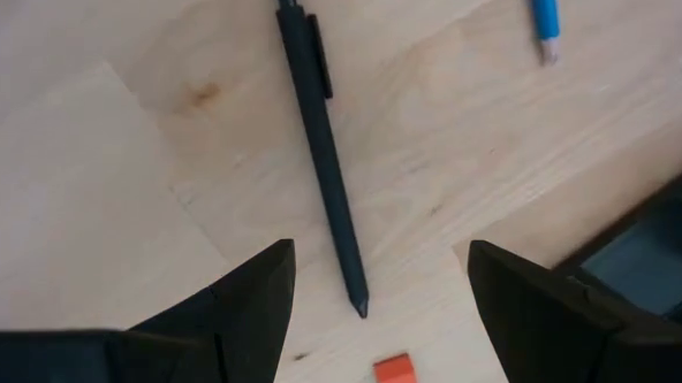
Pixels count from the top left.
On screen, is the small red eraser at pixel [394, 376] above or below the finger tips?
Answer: The small red eraser at pixel [394, 376] appears below the finger tips in the photo.
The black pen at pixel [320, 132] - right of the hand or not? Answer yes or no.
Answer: no
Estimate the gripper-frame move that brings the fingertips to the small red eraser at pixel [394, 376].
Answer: Shift 0.017 m to the right, 0.110 m down and 0.058 m forward.
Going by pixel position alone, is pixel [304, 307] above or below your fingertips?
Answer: Pixel [304, 307] appears below the fingertips in the photo.
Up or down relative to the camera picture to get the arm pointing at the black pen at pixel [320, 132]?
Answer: It's up.
